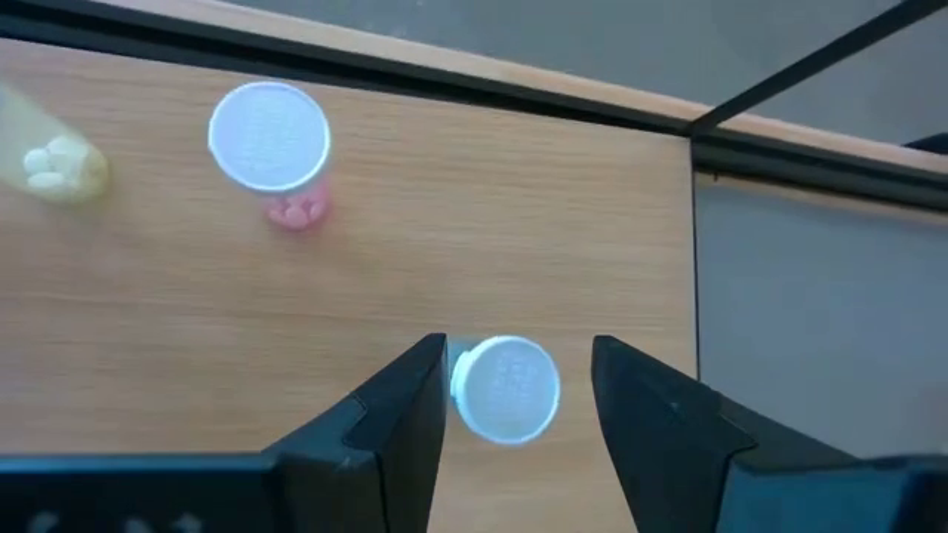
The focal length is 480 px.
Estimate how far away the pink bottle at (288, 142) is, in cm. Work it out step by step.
Physical span ≈ 2.5 cm
Edge pixels: (244, 186), (321, 111)
Apparent span = √((321 - 244)² + (186 - 111)²) = 107 px
Distance from the camera = focal length · physical span / apparent span = 480 · 2.5 / 107 = 11.2 cm
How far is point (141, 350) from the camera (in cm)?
15.1
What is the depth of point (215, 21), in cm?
19.2
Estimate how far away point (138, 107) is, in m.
0.16
